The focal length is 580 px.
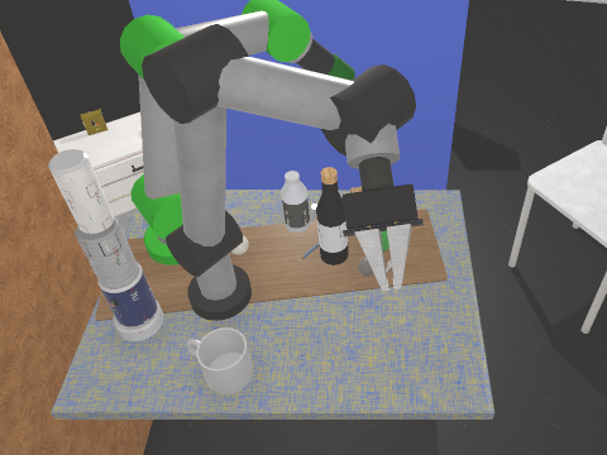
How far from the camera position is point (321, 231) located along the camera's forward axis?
1.166 metres

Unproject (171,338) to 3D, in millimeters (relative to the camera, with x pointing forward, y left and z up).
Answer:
(1144, 244, -206)

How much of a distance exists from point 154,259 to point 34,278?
26.2 cm

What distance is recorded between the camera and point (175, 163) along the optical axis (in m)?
1.128

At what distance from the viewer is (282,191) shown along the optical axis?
123.8cm

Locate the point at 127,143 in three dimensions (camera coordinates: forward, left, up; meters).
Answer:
(2.338, 0.672, 0.327)

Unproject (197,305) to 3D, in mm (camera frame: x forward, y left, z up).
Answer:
(1144, 196, -145)

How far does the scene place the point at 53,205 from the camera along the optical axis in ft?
4.534

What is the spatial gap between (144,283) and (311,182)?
74.8cm

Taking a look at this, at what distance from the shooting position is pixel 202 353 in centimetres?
105.0

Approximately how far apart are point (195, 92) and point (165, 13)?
78.3 cm

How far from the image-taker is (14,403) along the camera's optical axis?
125.8 cm

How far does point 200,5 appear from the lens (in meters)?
1.357

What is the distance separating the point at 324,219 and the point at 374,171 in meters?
0.405

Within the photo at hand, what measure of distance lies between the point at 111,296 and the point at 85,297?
1.731ft

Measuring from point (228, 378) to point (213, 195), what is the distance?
319mm

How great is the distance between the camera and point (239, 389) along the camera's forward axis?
1053mm

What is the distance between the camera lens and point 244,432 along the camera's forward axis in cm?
193.3
